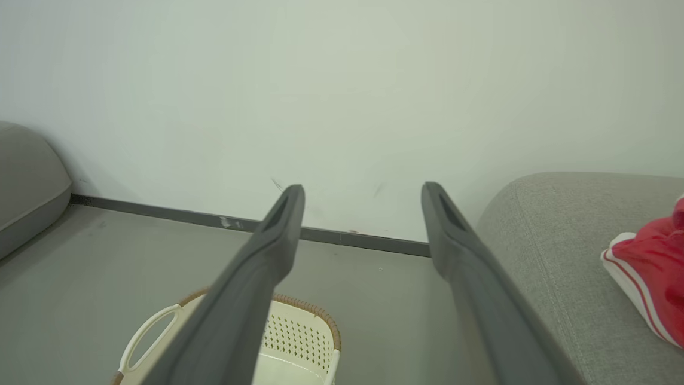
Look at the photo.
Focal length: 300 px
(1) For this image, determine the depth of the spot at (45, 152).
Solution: about 888 millimeters
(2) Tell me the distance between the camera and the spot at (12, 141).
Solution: about 796 millimeters
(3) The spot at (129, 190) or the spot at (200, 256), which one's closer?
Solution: the spot at (200, 256)
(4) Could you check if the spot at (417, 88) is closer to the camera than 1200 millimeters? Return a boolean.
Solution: true
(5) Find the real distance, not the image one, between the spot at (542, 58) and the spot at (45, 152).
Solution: about 1296 millimeters
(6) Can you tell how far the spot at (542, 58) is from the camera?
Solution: about 429 millimeters
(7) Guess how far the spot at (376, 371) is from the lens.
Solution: about 534 millimeters
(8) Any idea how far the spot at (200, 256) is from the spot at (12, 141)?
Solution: about 623 millimeters
